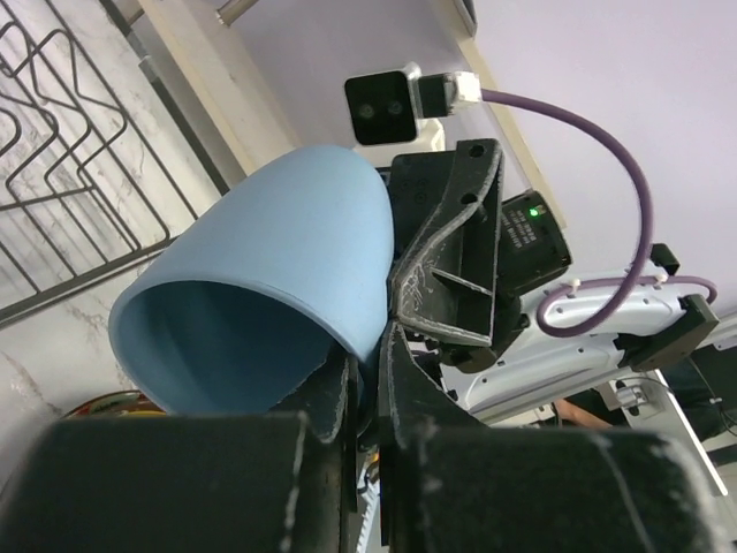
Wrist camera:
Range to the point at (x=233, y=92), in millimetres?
589 mm
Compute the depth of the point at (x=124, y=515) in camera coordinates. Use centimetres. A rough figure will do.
3 cm
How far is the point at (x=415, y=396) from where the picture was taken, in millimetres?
86 mm
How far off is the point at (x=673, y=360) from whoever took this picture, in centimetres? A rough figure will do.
48 cm
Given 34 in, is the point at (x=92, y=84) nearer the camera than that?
yes
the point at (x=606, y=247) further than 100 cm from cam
no
